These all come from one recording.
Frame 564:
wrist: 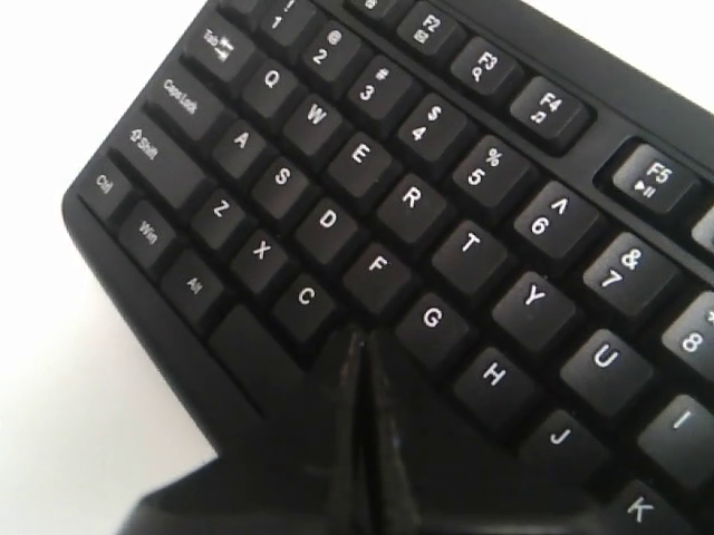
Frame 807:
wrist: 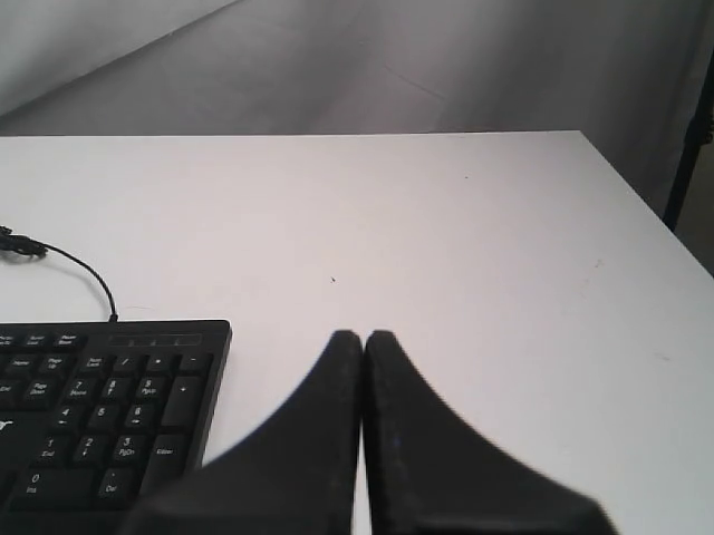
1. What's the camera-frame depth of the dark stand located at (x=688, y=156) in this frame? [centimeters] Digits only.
96.6
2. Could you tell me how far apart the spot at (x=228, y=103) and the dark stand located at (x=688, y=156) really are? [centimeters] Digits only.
78.9
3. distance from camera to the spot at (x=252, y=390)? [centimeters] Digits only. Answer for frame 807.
34.2
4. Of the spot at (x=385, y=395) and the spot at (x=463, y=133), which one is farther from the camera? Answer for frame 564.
spot at (x=463, y=133)
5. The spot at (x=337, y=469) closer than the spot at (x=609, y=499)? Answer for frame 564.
yes
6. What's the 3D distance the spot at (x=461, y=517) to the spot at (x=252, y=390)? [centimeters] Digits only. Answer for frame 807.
30.8
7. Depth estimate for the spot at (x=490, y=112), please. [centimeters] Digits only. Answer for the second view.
90.1
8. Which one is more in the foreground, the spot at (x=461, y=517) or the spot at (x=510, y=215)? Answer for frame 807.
spot at (x=461, y=517)
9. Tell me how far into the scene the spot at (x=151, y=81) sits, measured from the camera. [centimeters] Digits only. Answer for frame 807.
84.2
